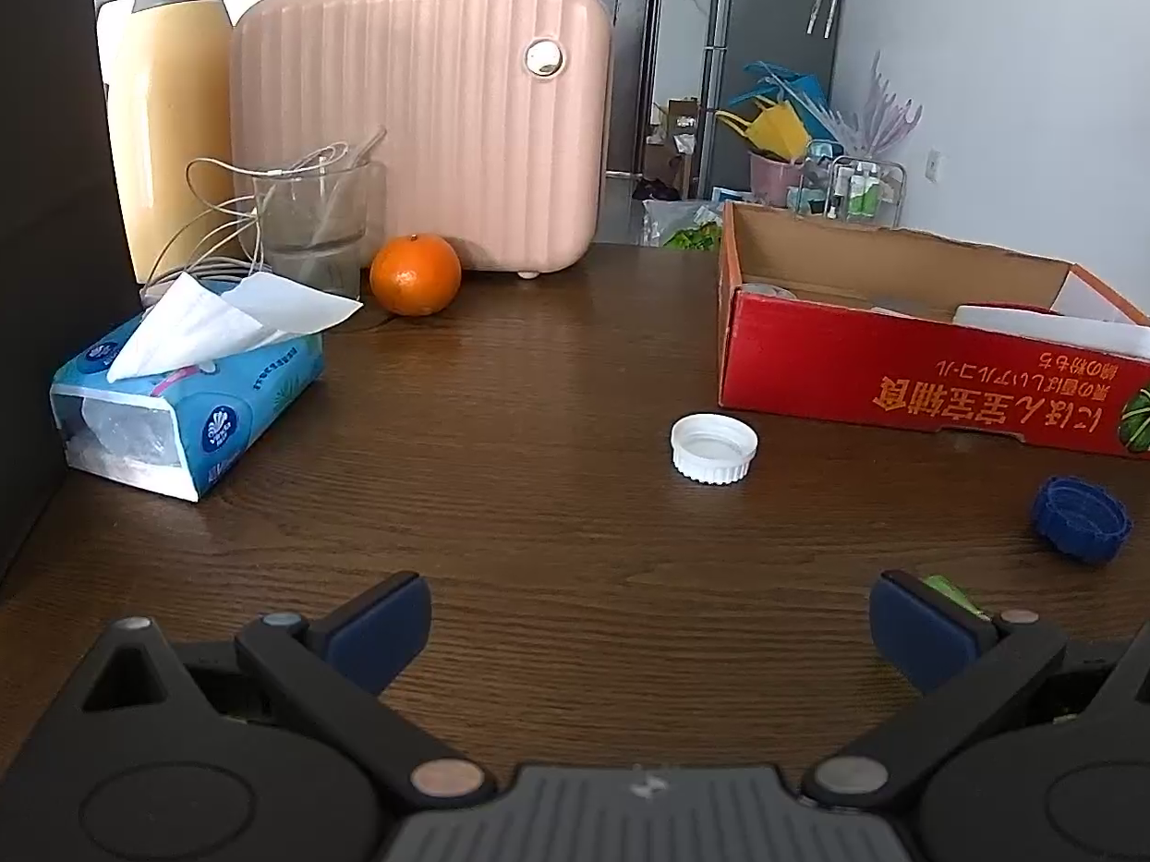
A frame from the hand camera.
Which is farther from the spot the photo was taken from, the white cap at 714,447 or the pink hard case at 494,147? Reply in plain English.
I think the pink hard case.
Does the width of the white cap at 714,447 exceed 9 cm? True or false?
false
